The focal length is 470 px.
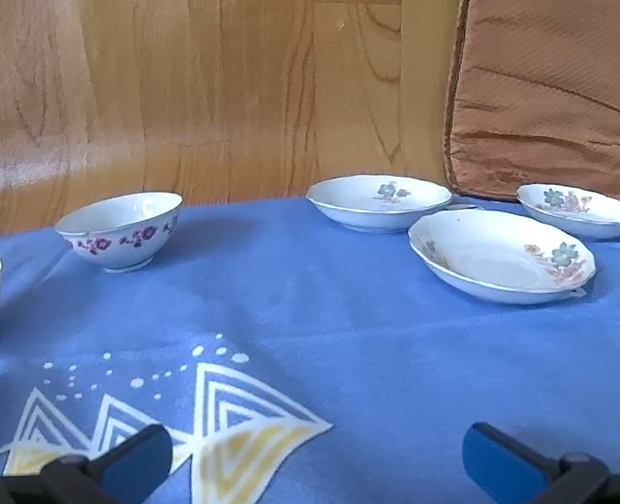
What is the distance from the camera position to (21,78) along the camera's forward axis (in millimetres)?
420

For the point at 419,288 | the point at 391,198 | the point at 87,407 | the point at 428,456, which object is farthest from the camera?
the point at 391,198

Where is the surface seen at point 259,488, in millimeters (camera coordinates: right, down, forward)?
(-18, 80, 143)

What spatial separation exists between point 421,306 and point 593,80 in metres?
0.409

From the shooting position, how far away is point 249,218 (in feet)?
1.264

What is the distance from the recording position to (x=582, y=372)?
0.188 metres

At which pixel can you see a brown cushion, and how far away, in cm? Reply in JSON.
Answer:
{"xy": [569, 79], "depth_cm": 44.6}

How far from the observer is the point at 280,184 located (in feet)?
1.535

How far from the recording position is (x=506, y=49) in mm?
435

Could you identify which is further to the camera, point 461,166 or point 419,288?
point 461,166

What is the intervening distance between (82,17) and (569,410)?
527 mm

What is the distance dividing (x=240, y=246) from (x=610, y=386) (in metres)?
0.252

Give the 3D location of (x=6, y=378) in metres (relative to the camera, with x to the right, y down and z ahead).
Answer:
(-0.159, 0.060, 0.198)

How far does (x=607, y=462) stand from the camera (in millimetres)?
139

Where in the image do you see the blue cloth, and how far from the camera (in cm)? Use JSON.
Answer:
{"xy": [344, 316], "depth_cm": 24.2}

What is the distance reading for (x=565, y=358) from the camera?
0.650 feet

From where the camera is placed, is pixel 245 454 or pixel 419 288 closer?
pixel 245 454

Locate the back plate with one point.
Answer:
(379, 201)

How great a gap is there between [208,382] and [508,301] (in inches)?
6.44

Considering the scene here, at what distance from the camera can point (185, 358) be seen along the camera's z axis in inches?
8.35
